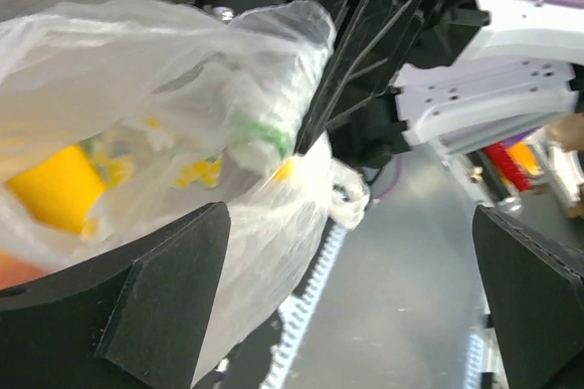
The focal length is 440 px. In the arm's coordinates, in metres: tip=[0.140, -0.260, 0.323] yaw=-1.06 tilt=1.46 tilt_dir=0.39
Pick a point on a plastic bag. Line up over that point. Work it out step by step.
Plastic bag: at (233, 89)
Going straight down, the gripper lands at: (266, 241)
Gap right in the picture ~ -0.035 m
Gap up in the picture ~ 0.047 m
Picture right, in the arm's axes = (cos(yaw), sin(yaw)) = (cos(-1.06), sin(-1.06)) = (0.489, -0.872)
Picture up, in the arm's axes = (-sin(yaw), cos(yaw)) = (0.872, 0.489)
Move = gap right * picture right + gap up * picture up = -0.035 * (0.489, -0.872) + 0.047 * (0.872, 0.489) = (0.024, 0.054) m
Target = tip + move = (0.140, -0.260) + (0.024, 0.054) = (0.164, -0.206) m
Distance to move = sqrt(0.024**2 + 0.054**2) = 0.059 m
Lined up already (within 0.02 m)? 0.059 >= 0.02, so no
